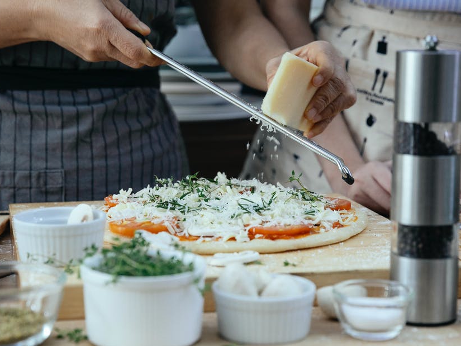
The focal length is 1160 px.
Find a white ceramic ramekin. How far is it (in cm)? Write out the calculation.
Pixel: (144, 307)
Edge pixels: (85, 309), (202, 304)
Span in pixels = sqrt((202 - 85)**2 + (309 - 304)**2) = 117 px
Real span ~ 8.7 cm
Distance = focal length * real span / span in pixels = 1160 * 8.7 / 117 = 86.3 cm
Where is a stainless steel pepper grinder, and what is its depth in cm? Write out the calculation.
Pixel: (426, 179)
Edge pixels: (426, 323), (428, 36)
Span in pixels = sqrt((428 - 426)**2 + (323 - 36)**2) = 287 px
Real span ~ 22.5 cm
Distance = focal length * real span / span in pixels = 1160 * 22.5 / 287 = 90.9 cm
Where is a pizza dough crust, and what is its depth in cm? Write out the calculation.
Pixel: (277, 243)
Edge pixels: (110, 236), (364, 227)
Span in pixels = sqrt((364 - 110)**2 + (236 - 227)**2) = 254 px
Real span ~ 23.7 cm
Distance = focal length * real span / span in pixels = 1160 * 23.7 / 254 = 108.2 cm
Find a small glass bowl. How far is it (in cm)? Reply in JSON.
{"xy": [0, 303], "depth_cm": 84.0}
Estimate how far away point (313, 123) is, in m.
1.281
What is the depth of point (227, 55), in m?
1.553
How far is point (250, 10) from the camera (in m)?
1.538
